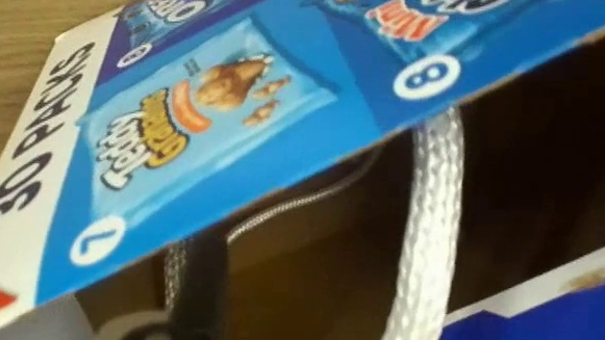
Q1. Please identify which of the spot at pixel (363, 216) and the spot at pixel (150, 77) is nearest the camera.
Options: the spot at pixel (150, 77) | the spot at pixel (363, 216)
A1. the spot at pixel (150, 77)

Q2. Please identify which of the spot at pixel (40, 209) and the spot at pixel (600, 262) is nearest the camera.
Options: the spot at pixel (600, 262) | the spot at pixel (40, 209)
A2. the spot at pixel (40, 209)

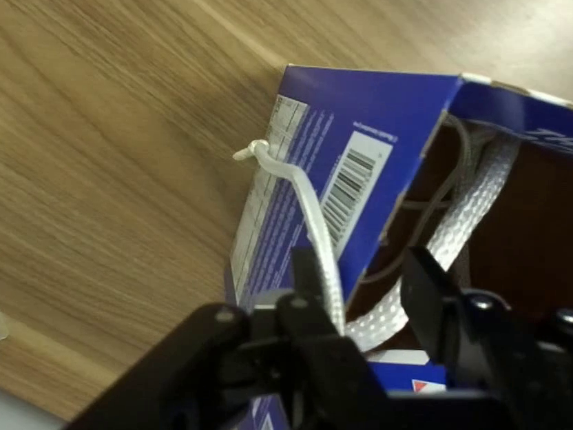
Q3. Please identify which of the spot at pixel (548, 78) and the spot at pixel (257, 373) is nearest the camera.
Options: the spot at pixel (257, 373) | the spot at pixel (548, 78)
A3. the spot at pixel (257, 373)

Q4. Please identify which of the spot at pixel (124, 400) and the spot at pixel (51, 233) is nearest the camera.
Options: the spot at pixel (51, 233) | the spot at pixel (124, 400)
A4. the spot at pixel (124, 400)

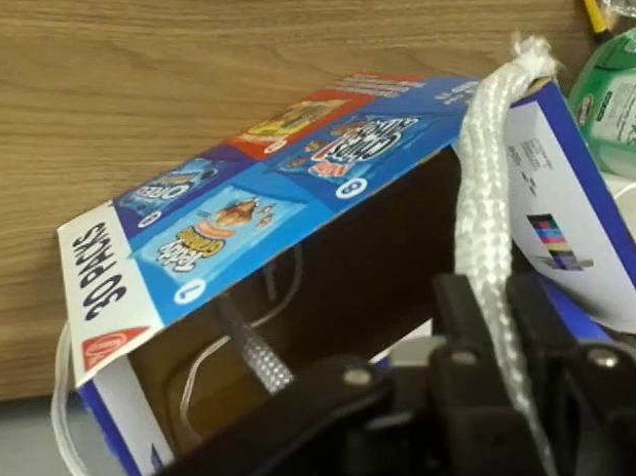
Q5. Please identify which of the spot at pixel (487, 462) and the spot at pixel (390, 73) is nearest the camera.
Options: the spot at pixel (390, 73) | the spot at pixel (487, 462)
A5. the spot at pixel (487, 462)

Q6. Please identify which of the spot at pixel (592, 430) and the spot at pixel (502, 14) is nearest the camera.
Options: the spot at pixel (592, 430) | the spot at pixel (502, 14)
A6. the spot at pixel (592, 430)

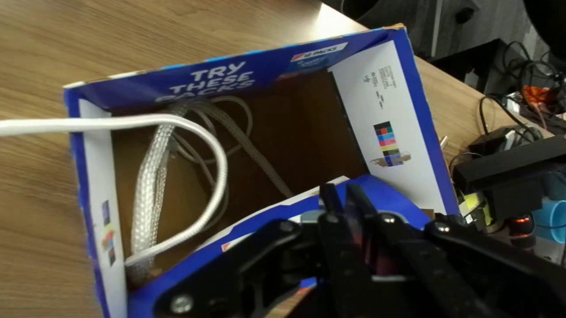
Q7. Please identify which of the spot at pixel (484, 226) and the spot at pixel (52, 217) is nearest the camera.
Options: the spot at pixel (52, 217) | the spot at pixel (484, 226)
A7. the spot at pixel (52, 217)

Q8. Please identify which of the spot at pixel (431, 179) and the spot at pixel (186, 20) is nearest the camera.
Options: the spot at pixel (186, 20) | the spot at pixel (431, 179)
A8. the spot at pixel (431, 179)

